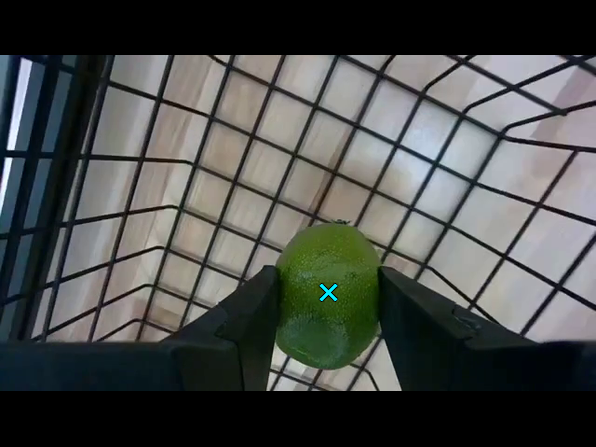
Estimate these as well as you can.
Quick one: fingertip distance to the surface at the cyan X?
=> 1.4 centimetres
